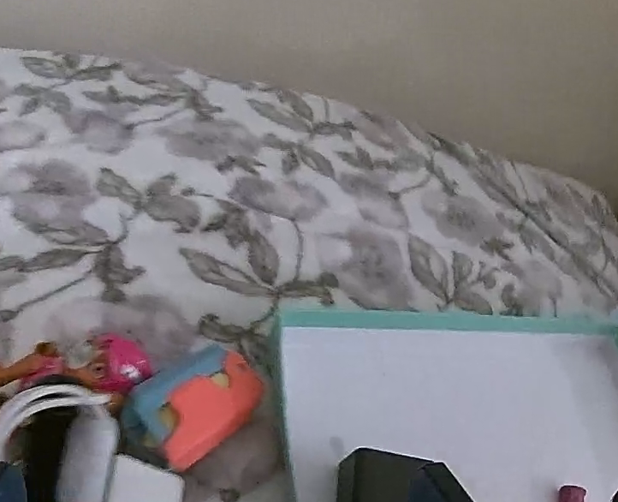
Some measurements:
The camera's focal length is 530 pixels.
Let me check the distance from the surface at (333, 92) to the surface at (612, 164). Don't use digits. thirty-seven centimetres
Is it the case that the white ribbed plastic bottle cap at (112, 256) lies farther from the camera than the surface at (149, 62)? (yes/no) white ribbed plastic bottle cap not visible
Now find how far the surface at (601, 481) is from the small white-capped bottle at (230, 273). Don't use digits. not in frame
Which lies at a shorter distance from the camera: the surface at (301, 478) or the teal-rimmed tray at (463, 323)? the surface at (301, 478)
